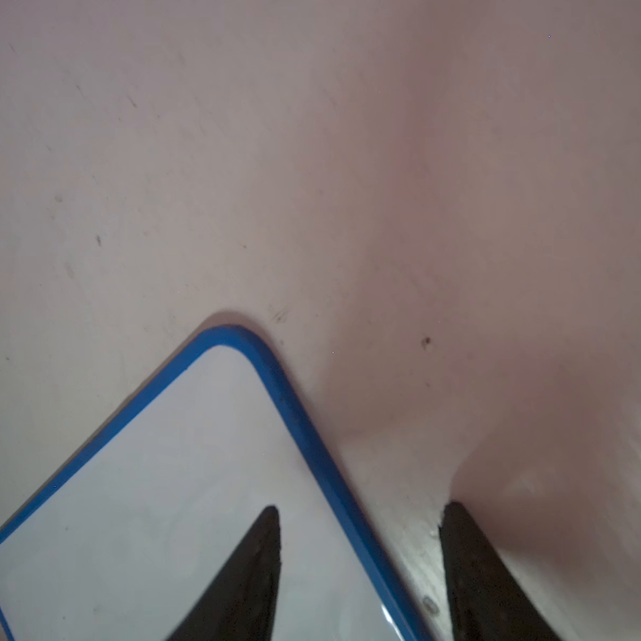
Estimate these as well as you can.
[INFO] the blue-rimmed whiteboard located at (100, 564) left or right of hand: Left
[INFO] axial distance tip to the blue-rimmed whiteboard located at (100, 564): 5 centimetres
